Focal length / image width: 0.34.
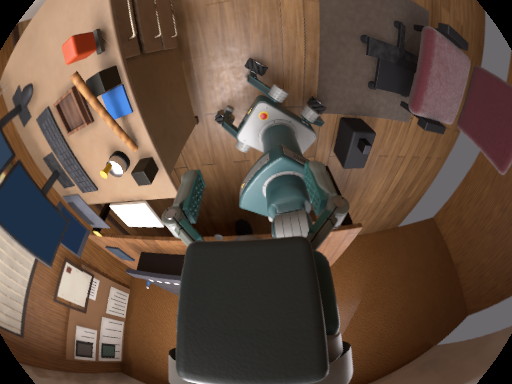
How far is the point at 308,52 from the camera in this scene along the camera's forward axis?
2.875 feet

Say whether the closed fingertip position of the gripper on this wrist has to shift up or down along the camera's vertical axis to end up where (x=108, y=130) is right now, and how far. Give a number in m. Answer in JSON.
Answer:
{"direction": "up", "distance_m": 0.225}

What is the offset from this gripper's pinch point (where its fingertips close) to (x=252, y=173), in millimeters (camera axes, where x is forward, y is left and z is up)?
(486, 10, 50)

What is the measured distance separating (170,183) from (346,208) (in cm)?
76.2

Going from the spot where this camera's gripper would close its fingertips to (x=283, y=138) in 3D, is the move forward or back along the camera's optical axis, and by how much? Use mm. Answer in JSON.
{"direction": "forward", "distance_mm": 593}

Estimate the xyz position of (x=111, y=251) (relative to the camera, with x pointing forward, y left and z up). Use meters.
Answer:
(1.351, 1.532, -0.631)

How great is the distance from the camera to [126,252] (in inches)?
54.40

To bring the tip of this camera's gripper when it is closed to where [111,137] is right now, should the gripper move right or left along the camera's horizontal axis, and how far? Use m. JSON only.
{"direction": "left", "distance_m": 0.571}

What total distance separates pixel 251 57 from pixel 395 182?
2210 millimetres

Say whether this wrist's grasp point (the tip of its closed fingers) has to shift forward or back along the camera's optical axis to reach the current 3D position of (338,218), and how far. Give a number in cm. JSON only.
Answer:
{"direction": "back", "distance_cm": 3.3}

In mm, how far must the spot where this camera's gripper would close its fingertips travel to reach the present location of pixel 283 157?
421

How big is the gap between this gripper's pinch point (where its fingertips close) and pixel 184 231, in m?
0.060

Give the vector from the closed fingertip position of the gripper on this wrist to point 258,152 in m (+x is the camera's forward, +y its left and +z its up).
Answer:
(1.378, -0.024, 0.328)

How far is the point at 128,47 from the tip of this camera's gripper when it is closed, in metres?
0.713

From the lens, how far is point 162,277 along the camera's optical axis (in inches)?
41.08

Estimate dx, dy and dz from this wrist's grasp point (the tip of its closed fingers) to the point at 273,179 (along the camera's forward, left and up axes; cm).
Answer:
(45.6, -5.9, 2.8)

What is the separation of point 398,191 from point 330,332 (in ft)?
9.155

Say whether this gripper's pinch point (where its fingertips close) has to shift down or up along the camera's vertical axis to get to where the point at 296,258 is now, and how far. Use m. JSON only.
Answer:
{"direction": "down", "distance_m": 0.028}

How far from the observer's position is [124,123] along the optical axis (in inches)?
18.91

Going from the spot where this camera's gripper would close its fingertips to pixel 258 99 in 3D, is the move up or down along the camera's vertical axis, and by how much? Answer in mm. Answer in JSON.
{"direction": "up", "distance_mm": 432}
